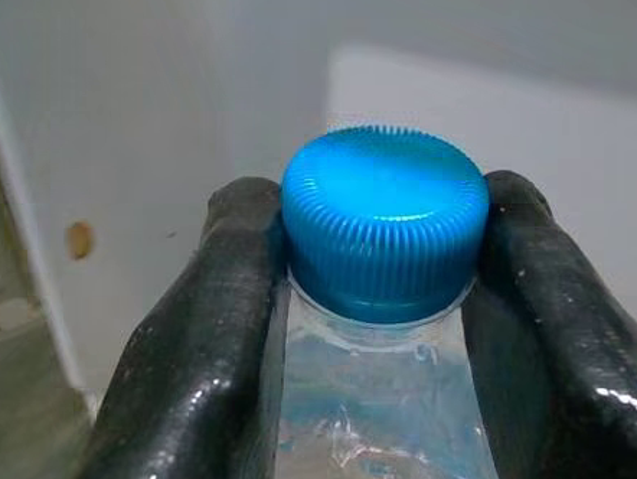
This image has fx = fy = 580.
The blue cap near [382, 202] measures 28 mm across.
